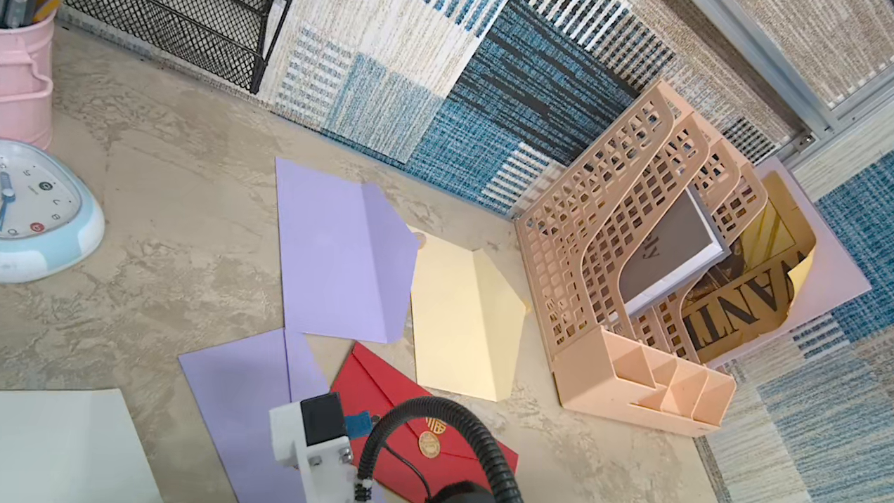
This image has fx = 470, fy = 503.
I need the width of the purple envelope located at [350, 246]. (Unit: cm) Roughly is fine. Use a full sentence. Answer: The width across the purple envelope located at [350, 246] works out to 15 cm.
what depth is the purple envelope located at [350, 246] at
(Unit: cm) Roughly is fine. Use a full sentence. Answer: The depth of the purple envelope located at [350, 246] is 54 cm.
